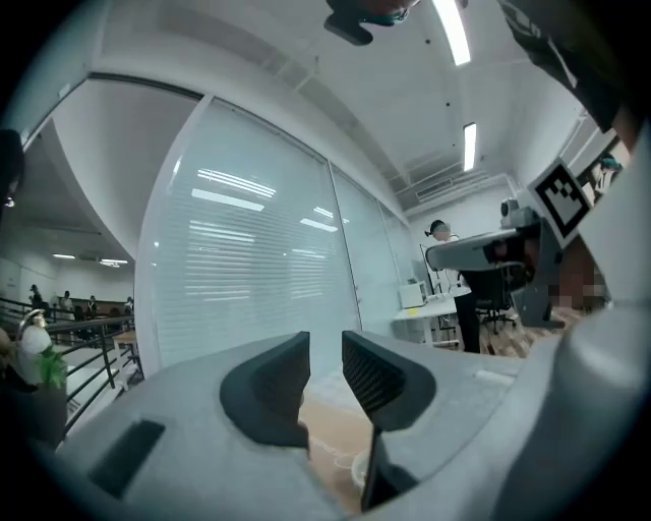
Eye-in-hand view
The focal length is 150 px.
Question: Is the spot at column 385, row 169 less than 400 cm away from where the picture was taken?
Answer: yes

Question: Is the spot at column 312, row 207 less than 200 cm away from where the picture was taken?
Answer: yes

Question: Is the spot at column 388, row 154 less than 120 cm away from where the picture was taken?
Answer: no

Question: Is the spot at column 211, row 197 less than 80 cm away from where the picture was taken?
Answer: yes

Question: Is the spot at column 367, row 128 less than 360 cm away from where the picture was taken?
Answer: yes

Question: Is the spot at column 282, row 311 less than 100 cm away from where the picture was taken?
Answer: yes

